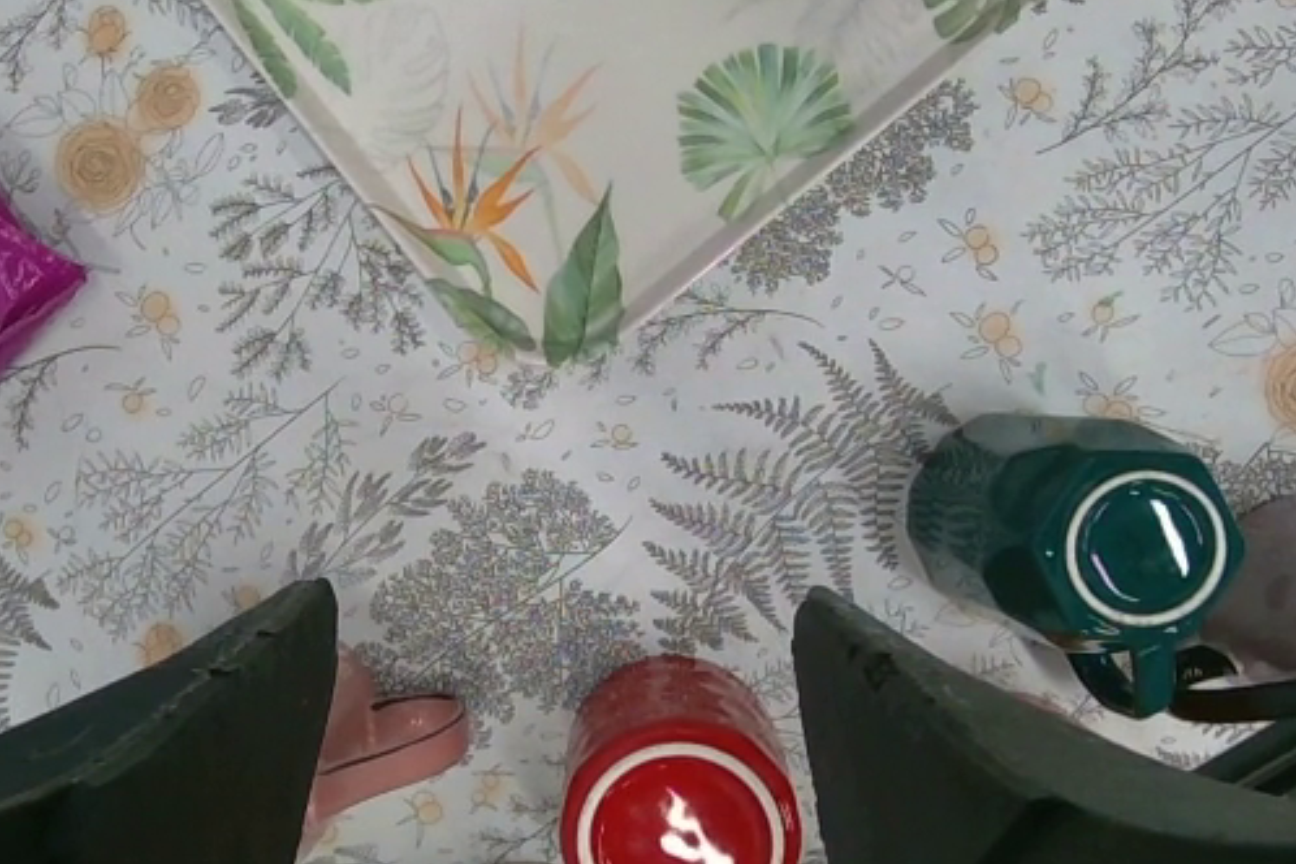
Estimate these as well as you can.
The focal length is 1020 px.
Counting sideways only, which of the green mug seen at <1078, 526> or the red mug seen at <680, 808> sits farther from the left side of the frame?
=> the green mug
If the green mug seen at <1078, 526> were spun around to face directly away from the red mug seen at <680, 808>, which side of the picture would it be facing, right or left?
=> right
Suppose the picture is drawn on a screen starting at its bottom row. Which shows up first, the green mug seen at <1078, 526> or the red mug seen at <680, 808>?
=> the red mug
